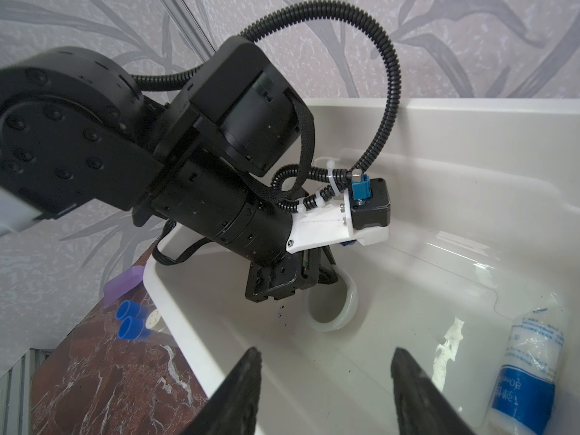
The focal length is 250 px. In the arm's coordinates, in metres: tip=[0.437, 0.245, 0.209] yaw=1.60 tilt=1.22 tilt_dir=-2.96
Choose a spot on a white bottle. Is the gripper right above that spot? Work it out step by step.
White bottle: at (519, 413)
Spot straight below the gripper: (402, 411)
Offset right in the image ~ 0.087 m
Offset up in the image ~ -0.008 m
Image right, in the arm's axes = (cos(yaw), sin(yaw)) = (cos(1.60), sin(1.60)) = (-0.029, 1.000)
Image up, in the arm's axes = (-sin(yaw), cos(yaw)) = (-1.000, -0.029)
Move = offset right * image right + offset up * image up = 0.087 * (-0.029, 1.000) + (-0.008) * (-1.000, -0.029) = (0.005, 0.087) m
Goal = tip + move = (0.437, 0.245) + (0.005, 0.087) = (0.442, 0.332) m
Distance to move = sqrt(0.005**2 + 0.087**2) = 0.087 m
Lined up (within 0.02 m)? 0.087 >= 0.02, so no
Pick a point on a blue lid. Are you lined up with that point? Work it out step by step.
Blue lid: at (130, 309)
Spot straight below the gripper: (402, 411)
Offset right in the image ~ -0.191 m
Offset up in the image ~ 0.062 m
Image right, in the arm's axes = (cos(yaw), sin(yaw)) = (cos(1.60), sin(1.60)) = (-0.029, 1.000)
Image up, in the arm's axes = (-sin(yaw), cos(yaw)) = (-1.000, -0.029)
Move = offset right * image right + offset up * image up = -0.191 * (-0.029, 1.000) + 0.062 * (-1.000, -0.029) = (-0.056, -0.193) m
Goal = tip + move = (0.437, 0.245) + (-0.056, -0.193) = (0.381, 0.052) m
Distance to move = sqrt((-0.056)**2 + (-0.193)**2) = 0.201 m
Lined up (within 0.02 m)? 0.201 >= 0.02, so no
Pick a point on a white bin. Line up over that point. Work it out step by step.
White bin: at (536, 189)
Spot straight below the gripper: (402, 411)
Offset right in the image ~ 0.138 m
Offset up in the image ~ 0.108 m
Image right, in the arm's axes = (cos(yaw), sin(yaw)) = (cos(1.60), sin(1.60)) = (-0.029, 1.000)
Image up, in the arm's axes = (-sin(yaw), cos(yaw)) = (-1.000, -0.029)
Move = offset right * image right + offset up * image up = 0.138 * (-0.029, 1.000) + 0.108 * (-1.000, -0.029) = (-0.112, 0.135) m
Goal = tip + move = (0.437, 0.245) + (-0.112, 0.135) = (0.325, 0.380) m
Distance to move = sqrt((-0.112)**2 + 0.135**2) = 0.175 m
Lined up before the move (within 0.02 m)? 0.175 >= 0.02, so no
